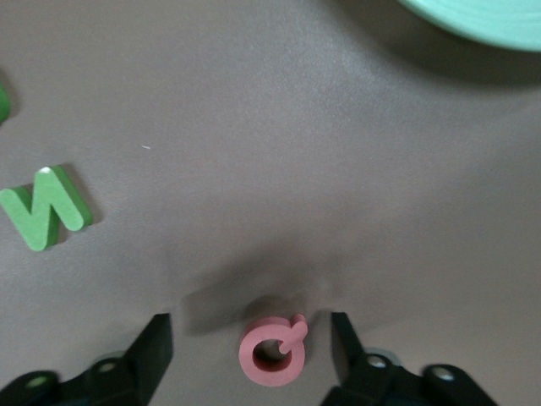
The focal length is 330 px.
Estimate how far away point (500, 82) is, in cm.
14.1
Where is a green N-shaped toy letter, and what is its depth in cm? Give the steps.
Location: (57, 202)
Endpoints: (14, 224), (76, 190)
Apparent span = √((76 − 14)² + (224 − 190)²) = 71 px
Actual span ≈ 3.2 cm
Depth = focal length × actual span / apparent span = 330 × 3.2 / 71 = 14.9 cm
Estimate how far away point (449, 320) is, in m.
0.161
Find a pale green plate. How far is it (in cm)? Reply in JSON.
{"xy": [500, 23], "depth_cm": 11.8}
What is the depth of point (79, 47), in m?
0.144
